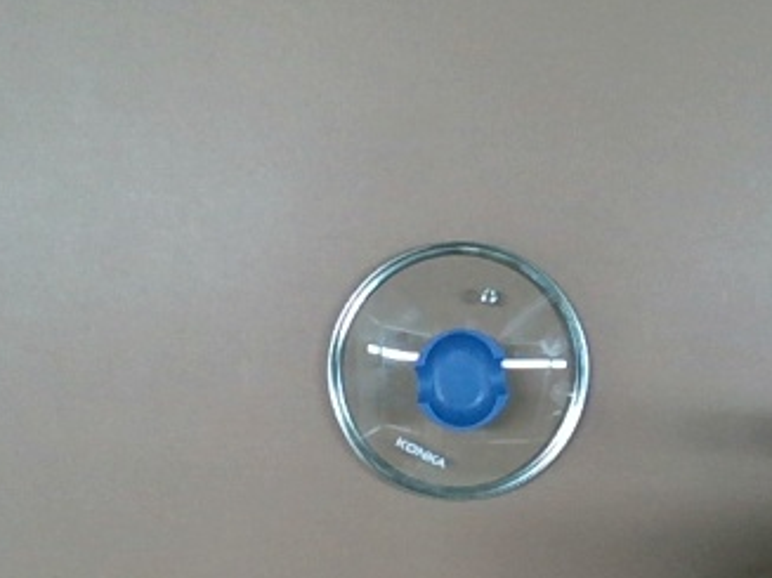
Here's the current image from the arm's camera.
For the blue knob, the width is 5.5 cm.
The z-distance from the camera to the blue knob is 55.9 cm.
